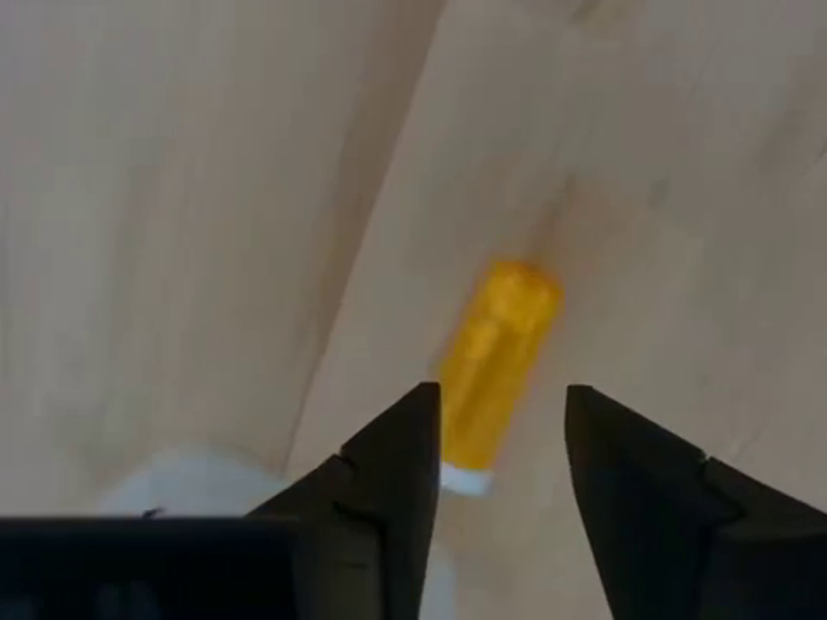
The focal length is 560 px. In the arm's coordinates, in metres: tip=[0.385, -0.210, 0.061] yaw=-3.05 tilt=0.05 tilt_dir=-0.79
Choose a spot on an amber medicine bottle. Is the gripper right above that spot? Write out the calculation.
Amber medicine bottle: at (498, 352)
Going straight down, the gripper lands at: (499, 318)
Error right in the picture ≈ 0.000 m
Error up in the picture ≈ -0.011 m
Picture right, in the arm's axes = (cos(yaw), sin(yaw)) = (cos(-3.05), sin(-3.05)) = (-0.996, -0.091)
Picture up, in the arm's axes = (-sin(yaw), cos(yaw)) = (0.091, -0.996)
Move = error right × picture right + error up × picture up = 0.000 × (-0.996, -0.091) + (-0.011) × (0.091, -0.996) = (-0.001, 0.011) m
Goal = tip + move = (0.385, -0.210) + (-0.001, 0.011) = (0.384, -0.199) m
Length of the move = √((-0.001)² + 0.011²) = 0.011 m
Lined up (within 0.02 m)? 0.011 < 0.02, so yes
